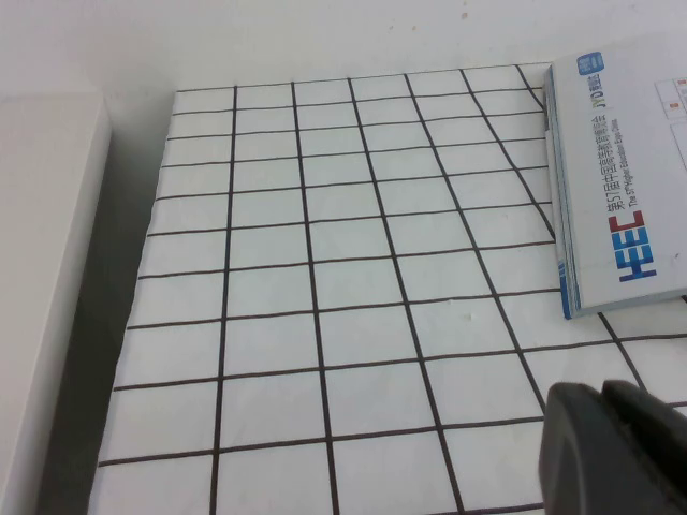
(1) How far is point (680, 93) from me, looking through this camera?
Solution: 46.3 centimetres
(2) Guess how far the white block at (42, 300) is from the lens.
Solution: 40.0 centimetres
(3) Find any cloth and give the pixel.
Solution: The camera can't see the cloth from here.
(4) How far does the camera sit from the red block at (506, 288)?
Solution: This photo doesn't show any red block.
